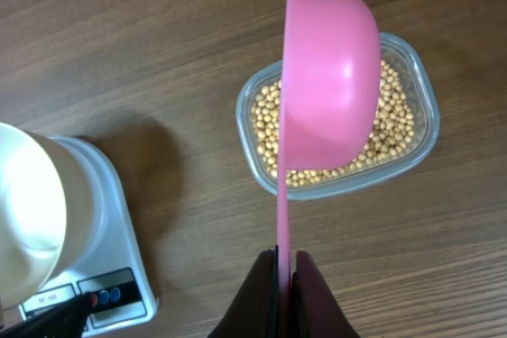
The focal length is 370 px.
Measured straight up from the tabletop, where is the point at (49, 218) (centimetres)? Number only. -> 4.0
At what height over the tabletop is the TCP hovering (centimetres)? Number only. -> 27.8
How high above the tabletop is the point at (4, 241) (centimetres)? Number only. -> 4.5
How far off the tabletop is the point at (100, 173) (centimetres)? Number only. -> 2.8
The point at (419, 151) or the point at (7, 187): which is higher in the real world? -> point at (419, 151)
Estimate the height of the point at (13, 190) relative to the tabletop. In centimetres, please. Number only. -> 4.4
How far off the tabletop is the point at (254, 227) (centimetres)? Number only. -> 0.0
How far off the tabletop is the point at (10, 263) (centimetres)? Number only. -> 5.0
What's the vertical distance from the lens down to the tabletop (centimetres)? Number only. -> 37.3
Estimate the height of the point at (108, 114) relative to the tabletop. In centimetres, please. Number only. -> 0.0
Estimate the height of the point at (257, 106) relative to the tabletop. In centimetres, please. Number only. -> 6.7
